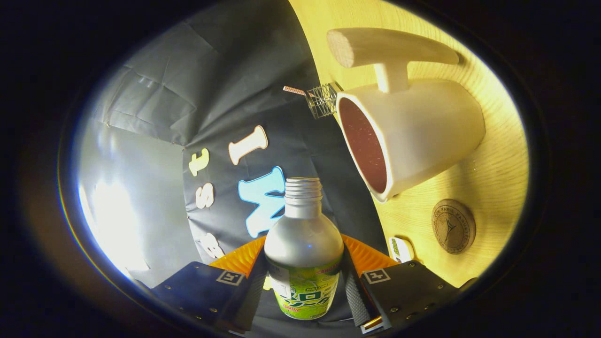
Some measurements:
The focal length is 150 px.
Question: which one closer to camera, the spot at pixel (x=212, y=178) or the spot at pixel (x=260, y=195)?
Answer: the spot at pixel (x=260, y=195)

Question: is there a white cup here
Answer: yes

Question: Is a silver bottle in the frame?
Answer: yes

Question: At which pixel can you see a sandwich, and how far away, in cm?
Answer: not in view

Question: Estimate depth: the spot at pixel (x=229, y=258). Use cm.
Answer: approximately 8.7 centimeters

